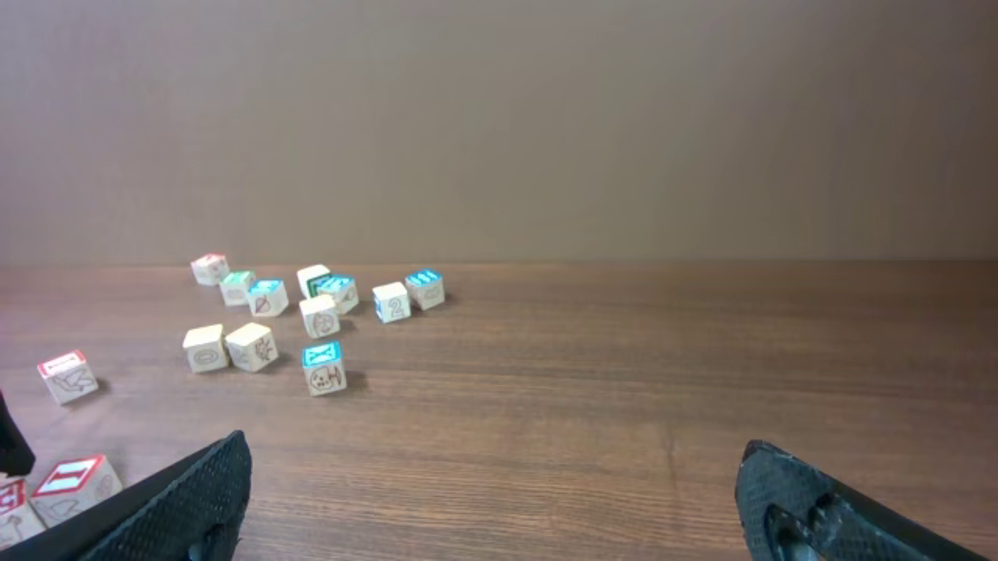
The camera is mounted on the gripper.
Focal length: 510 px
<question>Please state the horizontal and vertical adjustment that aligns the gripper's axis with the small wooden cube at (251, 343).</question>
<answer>Left by 8.6 in / down by 6.6 in.</answer>
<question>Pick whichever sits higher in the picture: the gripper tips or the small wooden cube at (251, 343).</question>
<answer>The small wooden cube at (251, 343).</answer>
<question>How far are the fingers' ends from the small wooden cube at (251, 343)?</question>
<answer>Roughly 16.3 in.</answer>
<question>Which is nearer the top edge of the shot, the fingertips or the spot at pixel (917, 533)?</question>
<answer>The fingertips.</answer>
